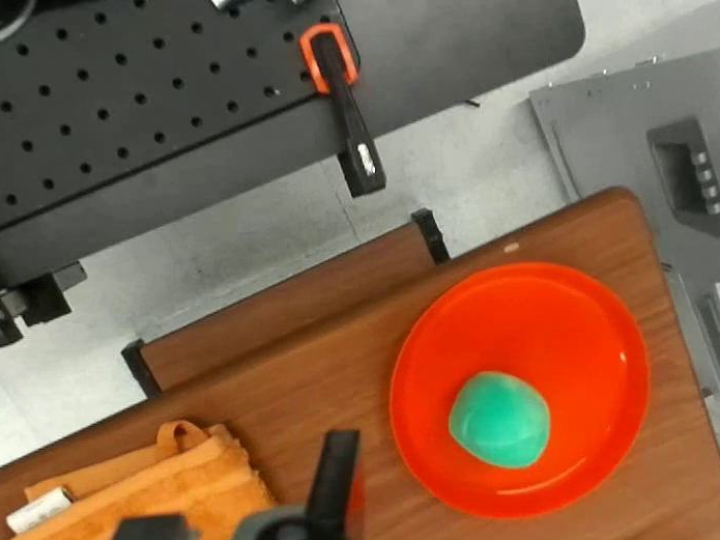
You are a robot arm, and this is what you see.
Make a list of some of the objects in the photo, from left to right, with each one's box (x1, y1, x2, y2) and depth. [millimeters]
black orange clamp: [299, 23, 386, 197], 480 mm
red plate: [390, 263, 650, 518], 527 mm
green object: [449, 372, 550, 468], 475 mm

